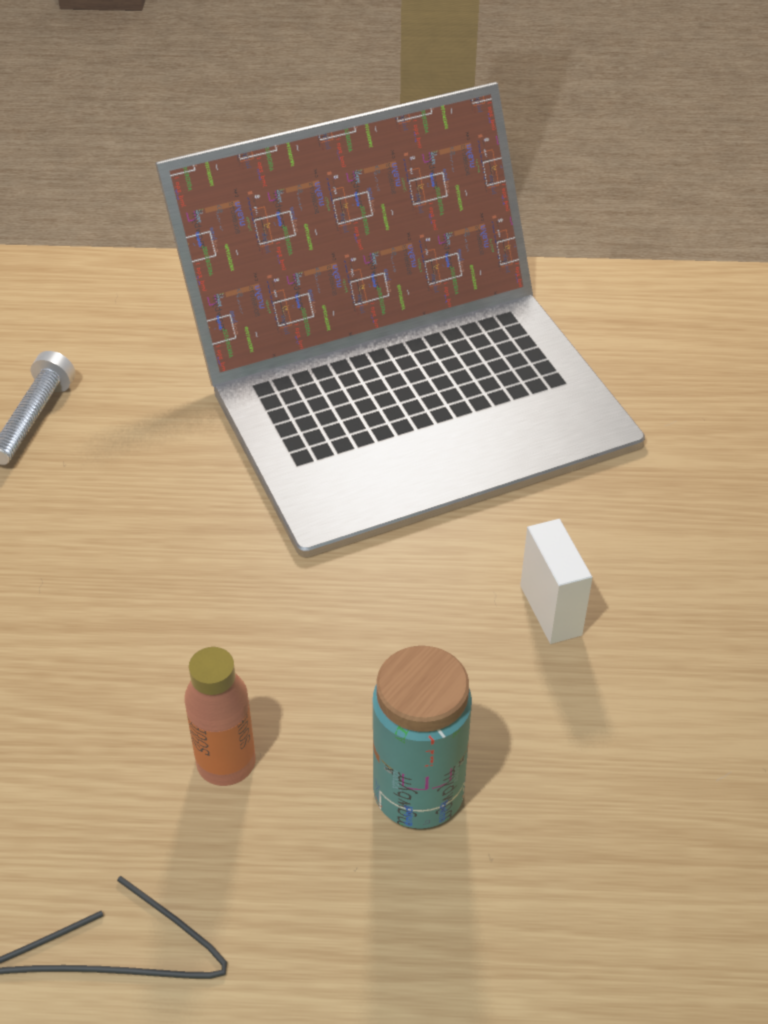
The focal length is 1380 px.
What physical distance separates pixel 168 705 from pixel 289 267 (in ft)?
1.419

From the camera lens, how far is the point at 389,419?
122.2 cm

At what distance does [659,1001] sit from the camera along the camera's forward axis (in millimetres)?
881

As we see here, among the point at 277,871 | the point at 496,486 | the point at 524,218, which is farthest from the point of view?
the point at 524,218

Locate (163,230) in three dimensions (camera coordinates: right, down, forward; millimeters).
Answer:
(-477, -609, 2986)

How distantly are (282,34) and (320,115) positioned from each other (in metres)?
0.398

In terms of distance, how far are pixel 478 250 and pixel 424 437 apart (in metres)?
0.216

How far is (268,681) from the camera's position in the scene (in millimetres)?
1048

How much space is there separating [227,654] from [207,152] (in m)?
0.496

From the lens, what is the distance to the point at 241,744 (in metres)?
0.958

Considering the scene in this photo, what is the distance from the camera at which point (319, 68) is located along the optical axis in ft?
11.284

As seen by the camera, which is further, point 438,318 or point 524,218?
point 524,218

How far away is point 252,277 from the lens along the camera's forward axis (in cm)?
124.1

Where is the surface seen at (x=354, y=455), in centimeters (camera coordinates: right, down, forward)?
(-2.5, -4.9, 119.4)

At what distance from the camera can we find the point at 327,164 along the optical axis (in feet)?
4.065

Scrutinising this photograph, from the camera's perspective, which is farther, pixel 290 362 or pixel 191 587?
pixel 290 362

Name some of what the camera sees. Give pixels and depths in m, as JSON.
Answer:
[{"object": "laptop", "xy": [381, 319], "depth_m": 1.294}, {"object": "box", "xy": [555, 581], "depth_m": 1.024}]

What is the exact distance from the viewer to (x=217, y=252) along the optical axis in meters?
1.224
